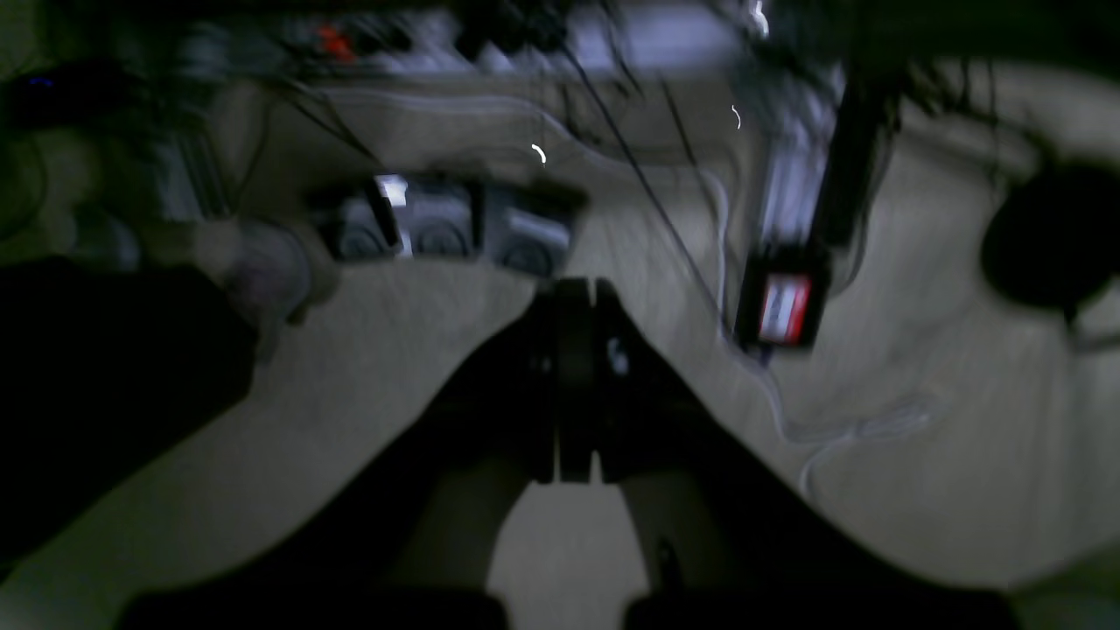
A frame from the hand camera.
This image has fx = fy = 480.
Query: Longest side of the red-white label located at [787, 287] — how long?
Result: About 9.2 cm.
Query: I want to know how far the red-white label located at [787, 287] is from the camera.
Result: About 59.6 cm.
Query: Determine whether the red-white label located at [787, 287] is wider than 9 cm.
Result: No.
